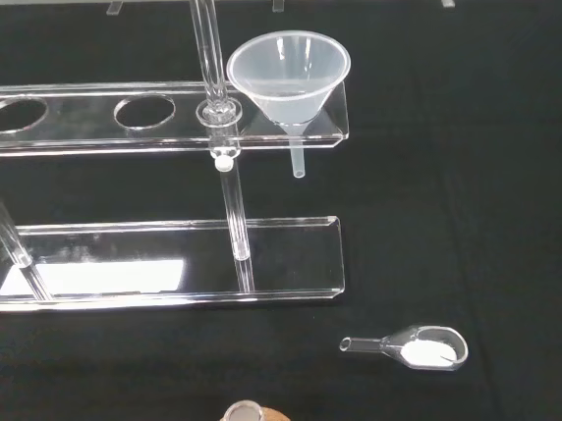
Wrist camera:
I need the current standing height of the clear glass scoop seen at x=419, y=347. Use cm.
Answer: 1.5 cm
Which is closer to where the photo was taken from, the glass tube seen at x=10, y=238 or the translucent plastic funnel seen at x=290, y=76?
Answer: The translucent plastic funnel
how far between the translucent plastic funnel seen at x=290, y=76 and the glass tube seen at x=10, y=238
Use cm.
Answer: 30.5 cm
